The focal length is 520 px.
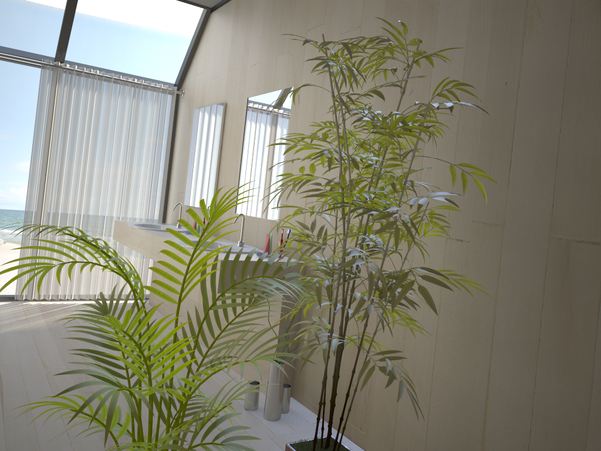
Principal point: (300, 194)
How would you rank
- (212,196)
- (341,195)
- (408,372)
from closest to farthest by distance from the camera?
1. (341,195)
2. (408,372)
3. (212,196)

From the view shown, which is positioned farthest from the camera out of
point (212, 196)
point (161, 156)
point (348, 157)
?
point (161, 156)

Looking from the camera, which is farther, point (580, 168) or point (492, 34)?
point (492, 34)

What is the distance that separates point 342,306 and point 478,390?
644mm

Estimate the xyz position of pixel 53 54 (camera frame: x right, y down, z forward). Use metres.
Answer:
(-6.52, -3.70, 13.73)

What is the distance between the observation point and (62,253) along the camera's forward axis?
4.73ft

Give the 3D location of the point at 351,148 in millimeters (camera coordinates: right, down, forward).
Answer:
(267, -242, 2736)

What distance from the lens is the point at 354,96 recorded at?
276 centimetres

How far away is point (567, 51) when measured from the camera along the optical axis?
177cm

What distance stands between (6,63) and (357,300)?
13.8 m

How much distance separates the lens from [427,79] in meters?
2.32

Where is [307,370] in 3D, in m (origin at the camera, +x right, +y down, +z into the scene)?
(0.04, 0.98, 2.88)

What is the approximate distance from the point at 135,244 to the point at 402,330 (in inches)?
98.5

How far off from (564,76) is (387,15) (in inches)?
41.8

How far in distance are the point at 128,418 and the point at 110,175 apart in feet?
12.7

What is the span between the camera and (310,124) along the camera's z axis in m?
3.09

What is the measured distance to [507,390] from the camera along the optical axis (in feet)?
6.02

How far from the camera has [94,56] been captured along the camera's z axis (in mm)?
14109

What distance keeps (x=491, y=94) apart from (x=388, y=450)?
5.18 feet

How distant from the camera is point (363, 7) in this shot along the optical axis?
9.09 ft

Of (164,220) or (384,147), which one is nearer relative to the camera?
(384,147)

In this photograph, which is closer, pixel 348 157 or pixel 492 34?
pixel 348 157

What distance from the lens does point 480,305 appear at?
6.44ft
